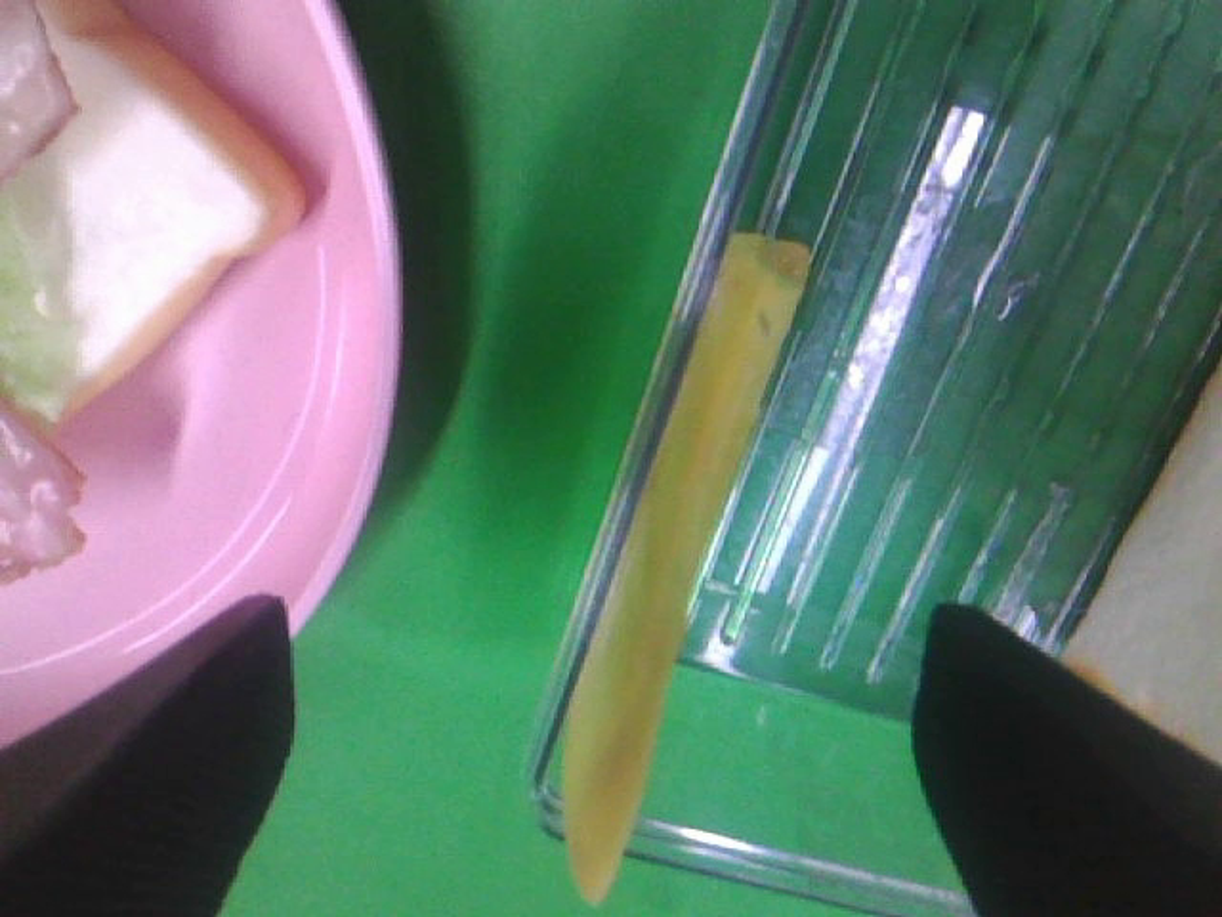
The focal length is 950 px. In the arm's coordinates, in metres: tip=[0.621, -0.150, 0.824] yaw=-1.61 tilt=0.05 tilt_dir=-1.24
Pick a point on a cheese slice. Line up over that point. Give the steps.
Cheese slice: pixel (671, 575)
Going straight down, the gripper lands at: (612, 673)
Error right in the picture: about 0.006 m
Error up in the picture: about 0.014 m
Picture right, in the arm's axes = (cos(yaw), sin(yaw)) = (cos(-1.61), sin(-1.61)) = (-0.039, -0.999)
Picture up, in the arm's axes = (-sin(yaw), cos(yaw)) = (0.999, -0.039)
Move = error right * picture right + error up * picture up = 0.006 * (-0.039, -0.999) + 0.014 * (0.999, -0.039) = (0.014, -0.007) m
Goal = tip + move = (0.621, -0.150) + (0.014, -0.007) = (0.635, -0.157) m
Distance to move = sqrt(0.014^2 + (-0.007)^2) = 0.016 m
Already lined up (within 0.02 m)? 0.016 < 0.02, so yes
